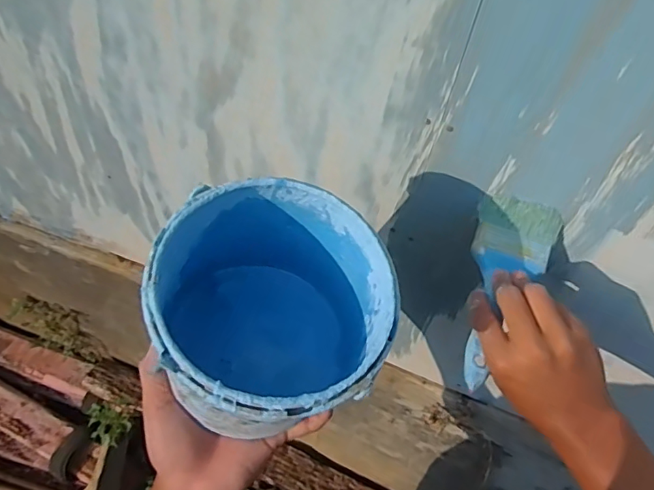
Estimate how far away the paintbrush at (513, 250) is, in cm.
46.5
